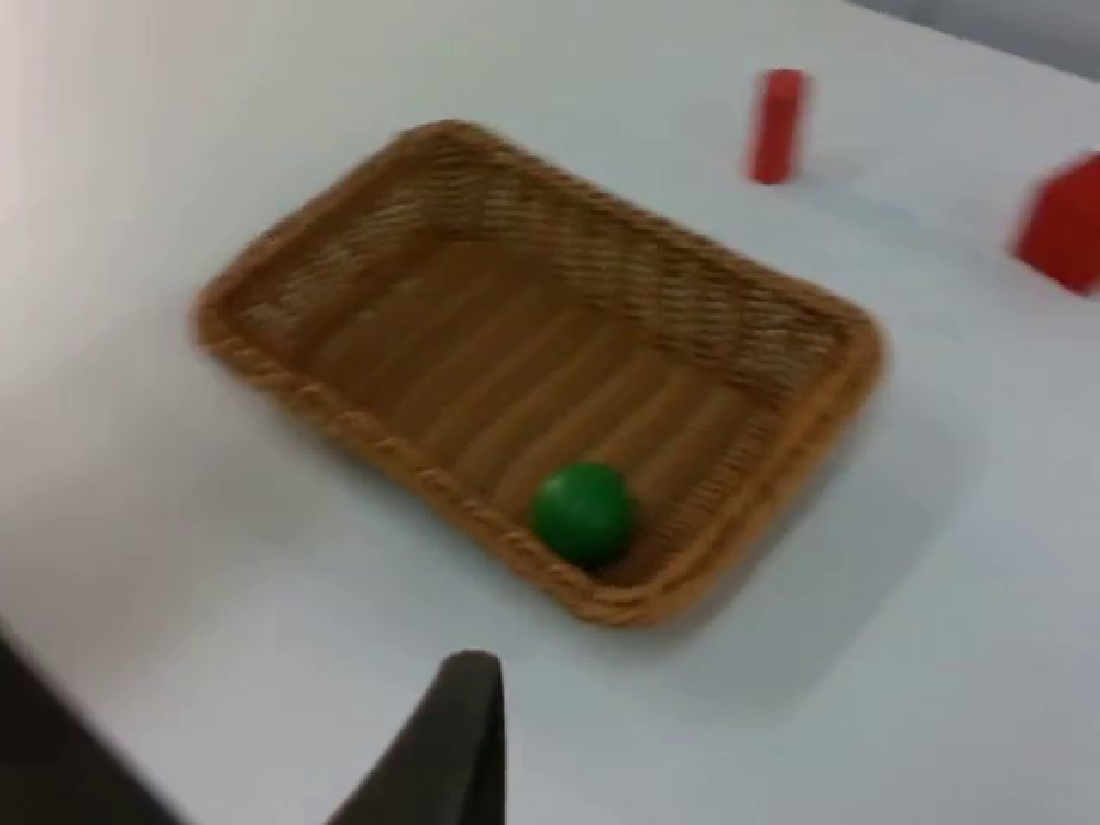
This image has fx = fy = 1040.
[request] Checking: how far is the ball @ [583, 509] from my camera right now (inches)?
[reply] It's 17.4 in away.
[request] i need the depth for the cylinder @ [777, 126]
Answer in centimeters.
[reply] Its depth is about 61.0 cm.
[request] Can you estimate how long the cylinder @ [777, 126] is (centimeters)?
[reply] Looks like 6.8 cm.
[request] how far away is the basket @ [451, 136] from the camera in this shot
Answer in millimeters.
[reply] 579 mm or so.
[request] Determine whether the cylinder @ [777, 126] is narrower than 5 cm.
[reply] yep
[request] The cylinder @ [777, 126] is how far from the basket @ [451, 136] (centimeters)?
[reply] Approximately 19.0 cm.
